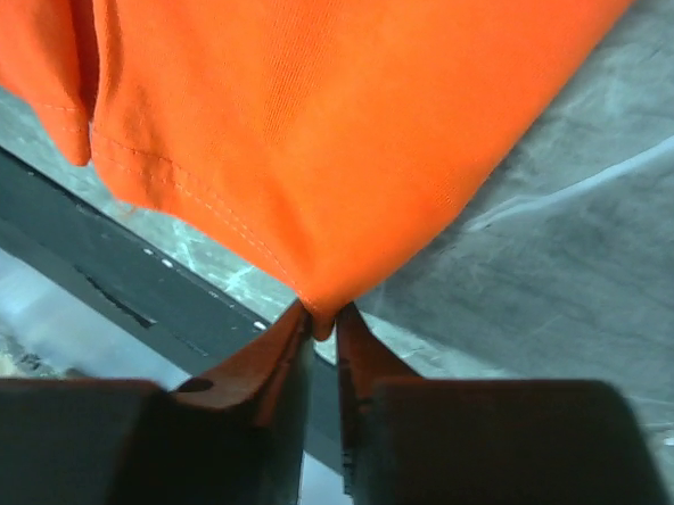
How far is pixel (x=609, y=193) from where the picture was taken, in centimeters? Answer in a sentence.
It's 8.5 cm away.
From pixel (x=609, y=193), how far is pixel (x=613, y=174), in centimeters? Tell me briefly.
Roughly 0.4 cm in a straight line.
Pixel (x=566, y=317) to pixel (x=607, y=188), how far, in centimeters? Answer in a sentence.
I'd say 3.9 cm.
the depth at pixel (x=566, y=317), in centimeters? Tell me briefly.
Around 11.1 cm.
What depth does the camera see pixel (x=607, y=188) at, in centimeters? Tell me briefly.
8.4 cm or so.
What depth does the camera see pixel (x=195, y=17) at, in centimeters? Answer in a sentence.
The depth is 9.7 cm.
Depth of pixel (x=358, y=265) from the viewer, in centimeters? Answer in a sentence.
I'd say 11.5 cm.
